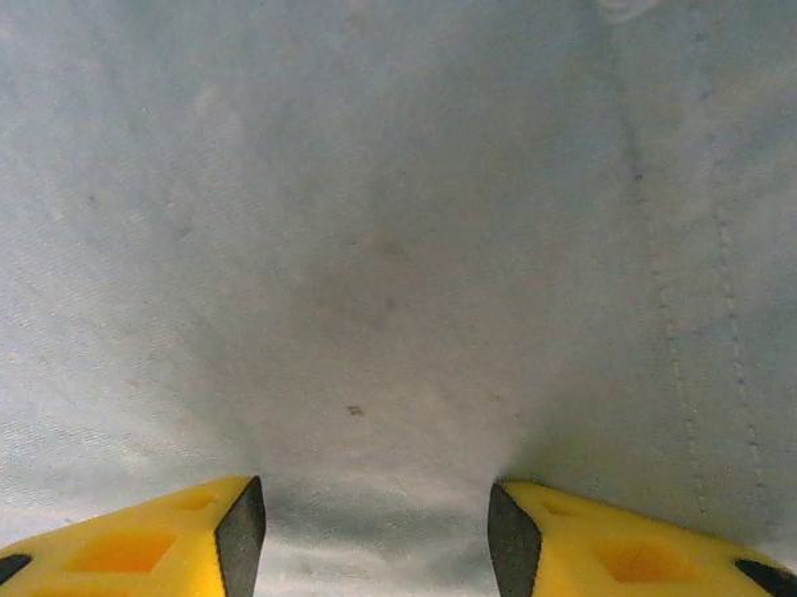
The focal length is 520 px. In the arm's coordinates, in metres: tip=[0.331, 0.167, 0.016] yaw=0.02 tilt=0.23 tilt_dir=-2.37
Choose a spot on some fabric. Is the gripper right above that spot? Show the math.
Fabric: at (383, 256)
Spot straight below the gripper: (381, 492)
Offset right in the image ≈ 0.000 m
Offset up in the image ≈ 0.050 m
Image right, in the arm's axes = (cos(yaw), sin(yaw)) = (cos(0.02), sin(0.02)) = (1.000, 0.020)
Image up, in the arm's axes = (-sin(yaw), cos(yaw)) = (-0.020, 1.000)
Move = offset right × image right + offset up × image up = 0.000 × (1.000, 0.020) + 0.050 × (-0.020, 1.000) = (-0.001, 0.050) m
Target = tip + move = (0.331, 0.167) + (-0.001, 0.050) = (0.330, 0.217) m
Length of the move = √((-0.001)² + 0.050²) = 0.050 m
Lined up (within 0.02 m)? 0.050 ≥ 0.02, so no
